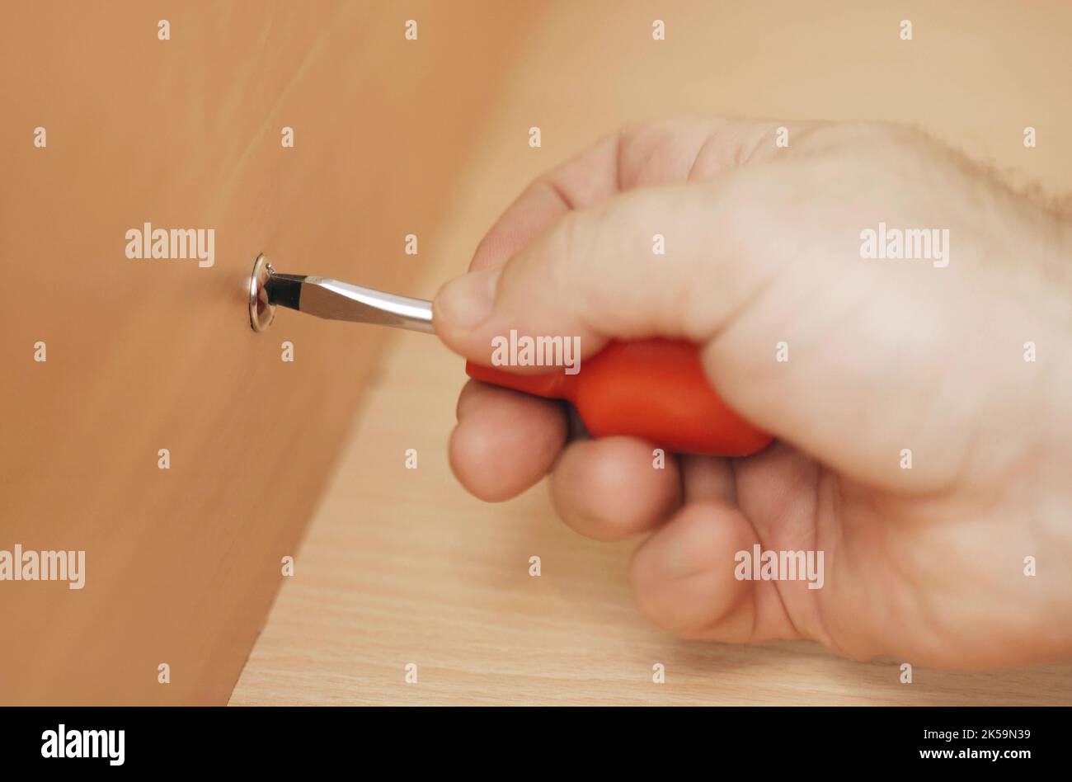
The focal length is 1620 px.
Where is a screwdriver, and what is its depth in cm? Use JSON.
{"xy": [597, 393], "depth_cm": 37.6}
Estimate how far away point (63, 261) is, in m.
0.294
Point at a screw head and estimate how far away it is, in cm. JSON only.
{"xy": [260, 295], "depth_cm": 37.5}
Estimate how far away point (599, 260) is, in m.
0.356
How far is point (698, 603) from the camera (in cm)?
38.9
